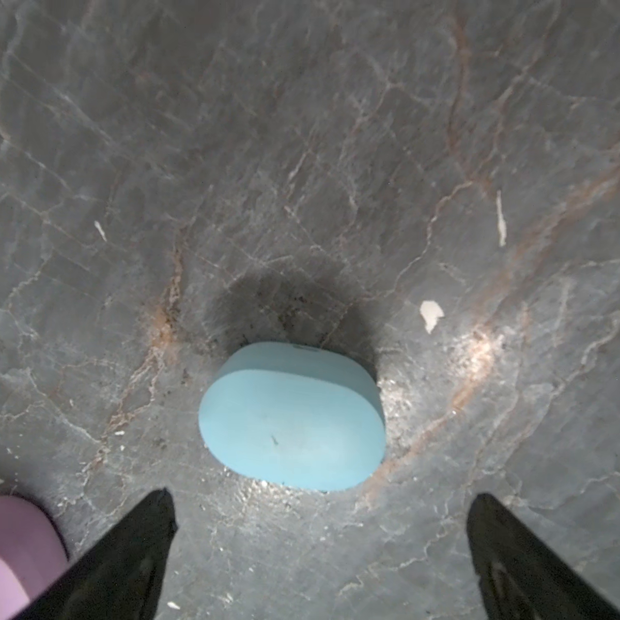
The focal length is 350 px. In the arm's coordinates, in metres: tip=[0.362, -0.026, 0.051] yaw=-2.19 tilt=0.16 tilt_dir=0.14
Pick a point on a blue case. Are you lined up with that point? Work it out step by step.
Blue case: pixel (293, 417)
Where the gripper would land: (324, 462)
Error right in the picture: about -0.010 m
Error up in the picture: about 0.016 m
Picture right, in the arm's axes = (cos(yaw), sin(yaw)) = (cos(-2.19), sin(-2.19)) = (-0.580, -0.814)
Picture up, in the arm's axes = (-sin(yaw), cos(yaw)) = (0.814, -0.580)
Move = error right * picture right + error up * picture up = -0.010 * (-0.580, -0.814) + 0.016 * (0.814, -0.580) = (0.019, -0.001) m
Goal = tip + move = (0.362, -0.026) + (0.019, -0.001) = (0.381, -0.027) m
Length of the move = sqrt(0.019^2 + (-0.001)^2) = 0.019 m
Lined up (within 0.02 m)? 0.019 < 0.02, so yes
